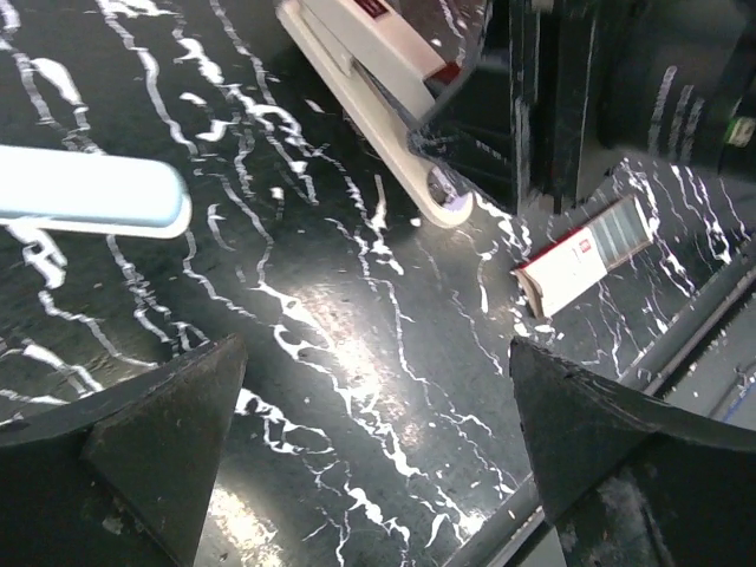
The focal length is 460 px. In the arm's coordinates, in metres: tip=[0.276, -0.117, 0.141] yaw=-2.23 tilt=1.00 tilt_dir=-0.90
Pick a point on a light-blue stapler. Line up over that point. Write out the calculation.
Light-blue stapler: pixel (89, 195)
Spot straight below the gripper: (296, 338)
Gap right in the picture ≈ -0.101 m
Gap up in the picture ≈ 0.061 m
Picture right, in the arm's axes = (cos(yaw), sin(yaw)) = (cos(-2.23), sin(-2.23)) = (-0.612, -0.790)
Picture up, in the arm's axes = (-sin(yaw), cos(yaw)) = (0.790, -0.612)
Move = gap right · picture right + gap up · picture up = -0.101 · (-0.612, -0.790) + 0.061 · (0.790, -0.612) = (0.110, 0.042) m
Target = tip + move = (0.276, -0.117) + (0.110, 0.042) = (0.386, -0.075) m
Distance to move = √(0.110² + 0.042²) = 0.118 m
Lined up to begin with (within 0.02 m)? 0.118 ≥ 0.02, so no
